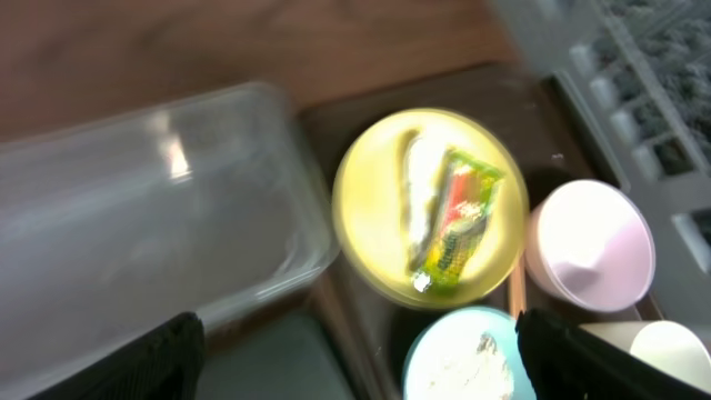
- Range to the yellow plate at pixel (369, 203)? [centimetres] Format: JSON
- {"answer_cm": 33.9}
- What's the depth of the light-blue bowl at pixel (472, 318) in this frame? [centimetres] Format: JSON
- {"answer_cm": 31.6}
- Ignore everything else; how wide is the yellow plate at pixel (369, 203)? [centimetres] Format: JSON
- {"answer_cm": 18.9}
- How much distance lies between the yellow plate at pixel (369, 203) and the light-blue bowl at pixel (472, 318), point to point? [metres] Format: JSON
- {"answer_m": 0.137}
